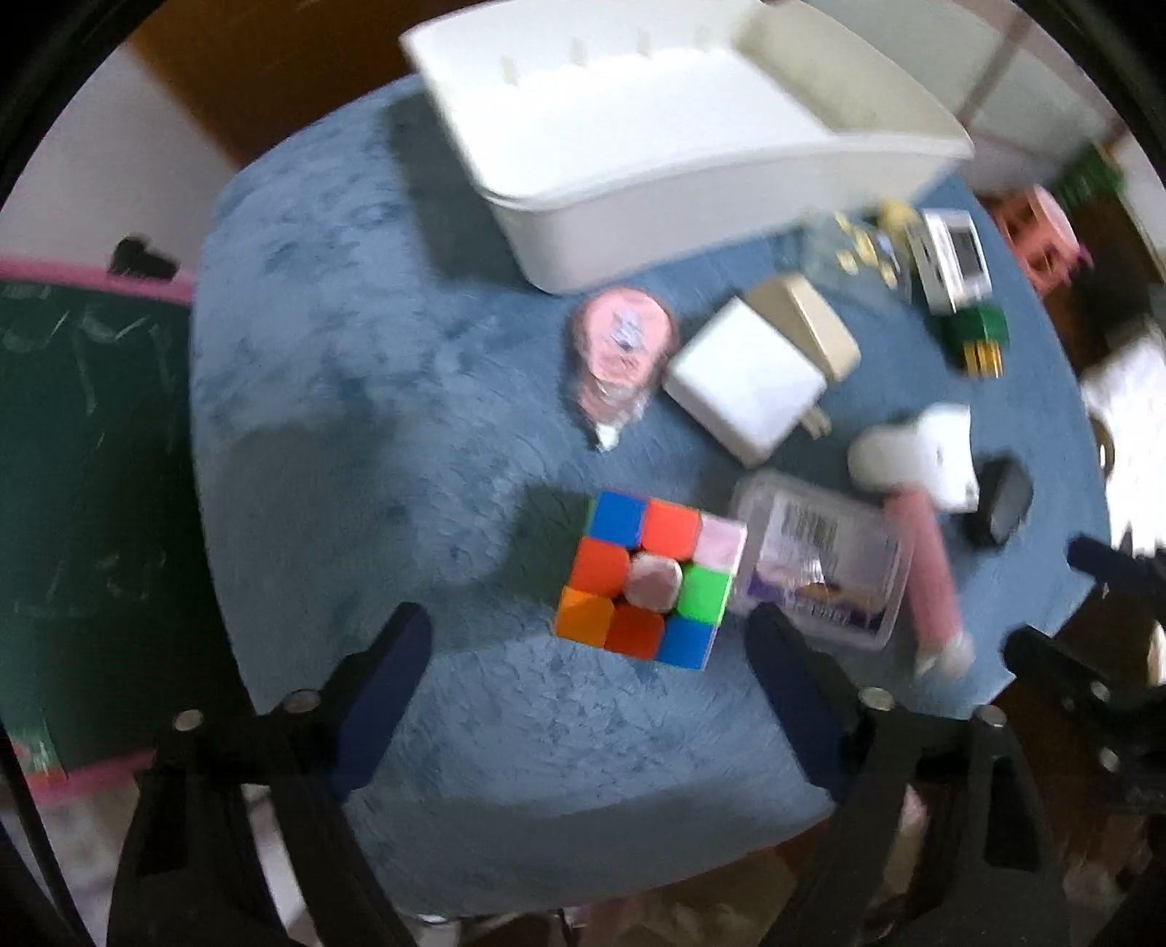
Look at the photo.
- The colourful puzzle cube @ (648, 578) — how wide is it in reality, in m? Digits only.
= 0.05
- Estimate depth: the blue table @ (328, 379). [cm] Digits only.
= 22
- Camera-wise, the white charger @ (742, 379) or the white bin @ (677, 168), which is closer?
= white bin
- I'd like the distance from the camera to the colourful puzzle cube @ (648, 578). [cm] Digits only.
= 15
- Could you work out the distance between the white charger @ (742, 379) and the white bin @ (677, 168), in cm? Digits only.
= 9
